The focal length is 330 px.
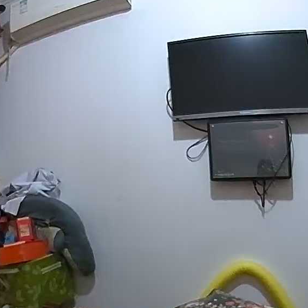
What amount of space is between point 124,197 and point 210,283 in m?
0.664

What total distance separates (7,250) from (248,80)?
145.7cm

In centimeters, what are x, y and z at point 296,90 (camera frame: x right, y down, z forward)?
(68.4, -33.6, 151.0)

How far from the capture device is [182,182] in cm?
173.4

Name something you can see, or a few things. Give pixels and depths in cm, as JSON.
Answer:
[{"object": "smaller screen", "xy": [250, 150], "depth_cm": 155.6}, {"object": "dark television", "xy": [243, 74], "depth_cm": 159.7}]

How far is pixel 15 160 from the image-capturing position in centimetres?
211.5

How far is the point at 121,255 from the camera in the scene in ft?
5.938

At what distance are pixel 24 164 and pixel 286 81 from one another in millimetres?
1636

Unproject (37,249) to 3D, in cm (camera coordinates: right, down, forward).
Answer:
(-61.0, 48.0, 161.3)

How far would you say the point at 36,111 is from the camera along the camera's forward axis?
2086 mm

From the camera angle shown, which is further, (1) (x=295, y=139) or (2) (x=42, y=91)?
(2) (x=42, y=91)

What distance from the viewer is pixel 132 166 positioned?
183.2 cm

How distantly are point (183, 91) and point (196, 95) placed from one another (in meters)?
0.075

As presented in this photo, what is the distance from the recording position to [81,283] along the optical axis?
1881 millimetres

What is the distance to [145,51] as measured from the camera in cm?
185.8

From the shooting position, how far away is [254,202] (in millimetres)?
1606

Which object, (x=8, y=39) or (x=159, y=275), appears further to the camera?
(x=8, y=39)

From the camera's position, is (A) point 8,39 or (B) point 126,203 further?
(A) point 8,39
